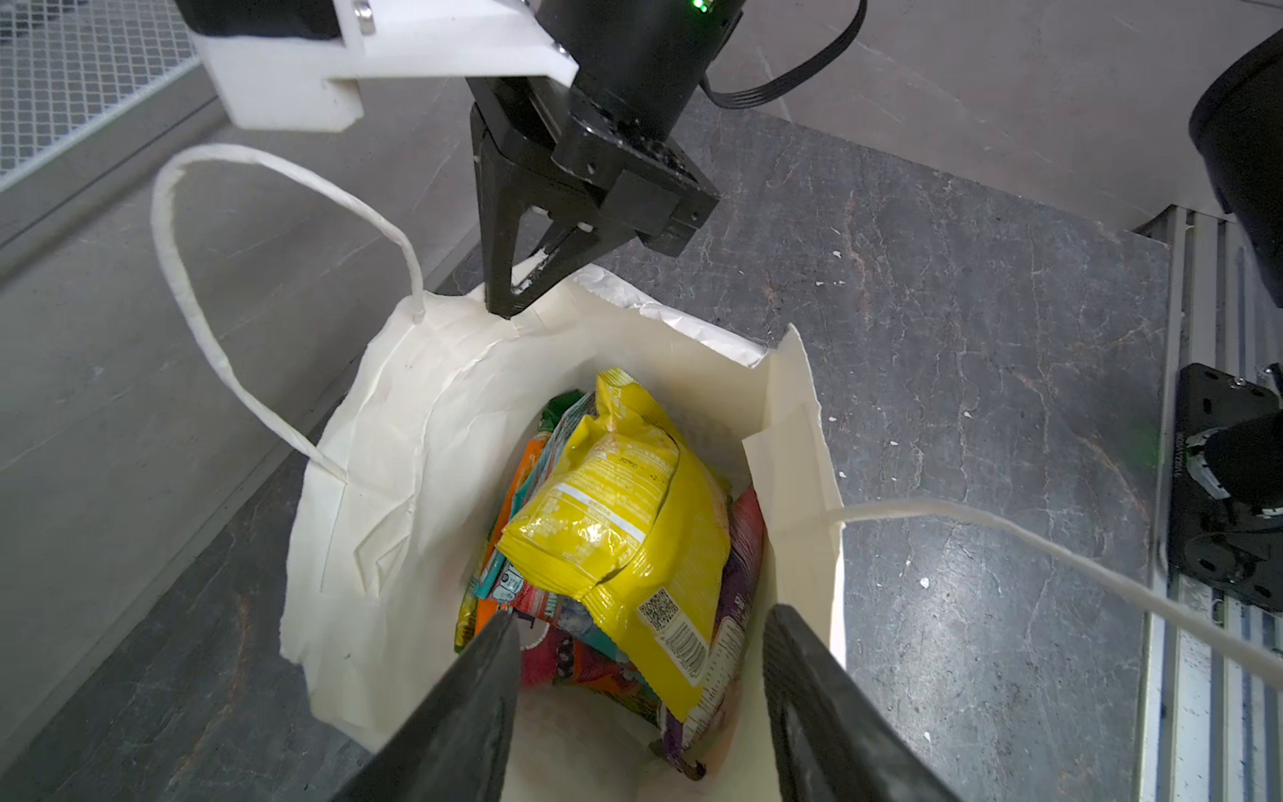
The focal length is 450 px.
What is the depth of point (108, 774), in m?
0.33
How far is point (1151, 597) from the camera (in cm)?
35.1
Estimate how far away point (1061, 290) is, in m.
0.48
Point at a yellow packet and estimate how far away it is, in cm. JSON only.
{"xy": [617, 539], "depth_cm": 21.5}
